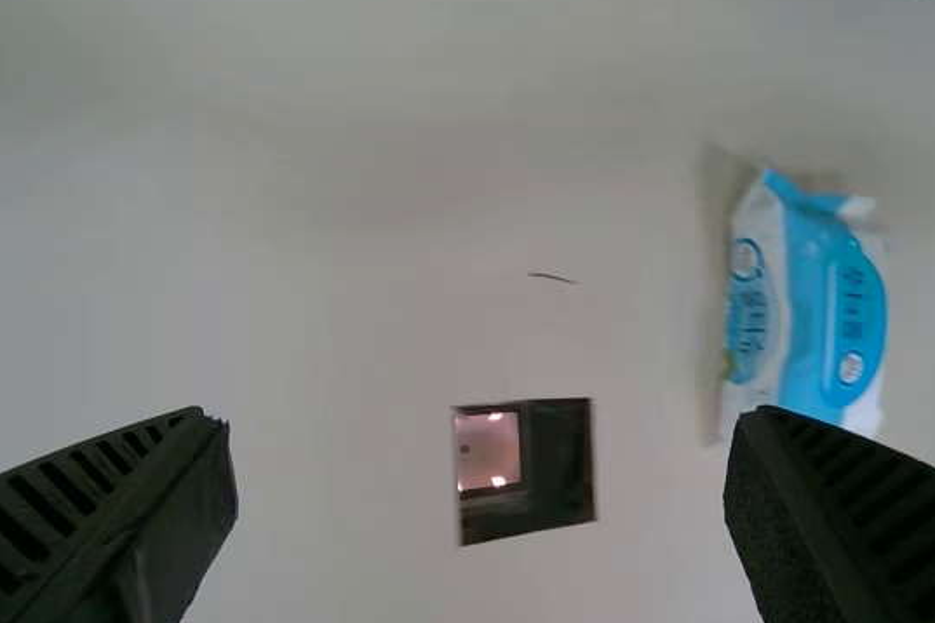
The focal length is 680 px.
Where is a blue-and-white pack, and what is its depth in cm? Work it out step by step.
Location: (808, 294)
Endpoints: (728, 303), (884, 311)
Apparent size = √((884 - 728)² + (311 - 303)²) = 156 px
Real size ≈ 7.4 cm
Distance = focal length × real size / apparent size = 680 × 7.4 / 156 = 32.3 cm
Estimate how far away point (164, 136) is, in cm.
24.0
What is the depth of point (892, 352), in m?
0.43
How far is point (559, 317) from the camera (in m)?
0.31
